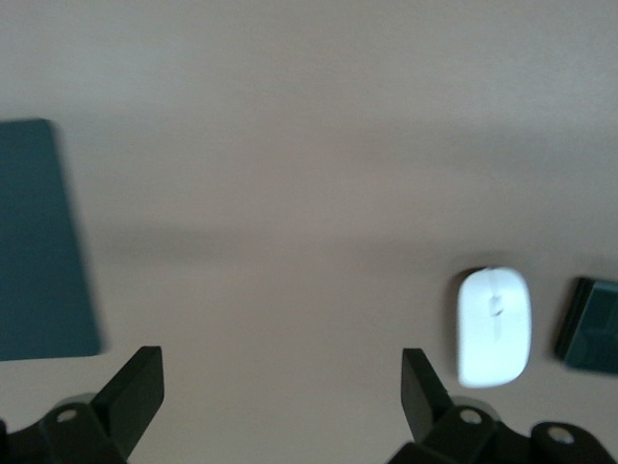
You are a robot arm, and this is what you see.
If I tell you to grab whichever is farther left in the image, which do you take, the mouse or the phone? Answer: The mouse
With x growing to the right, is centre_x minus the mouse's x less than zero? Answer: Yes
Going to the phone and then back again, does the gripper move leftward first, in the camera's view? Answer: No
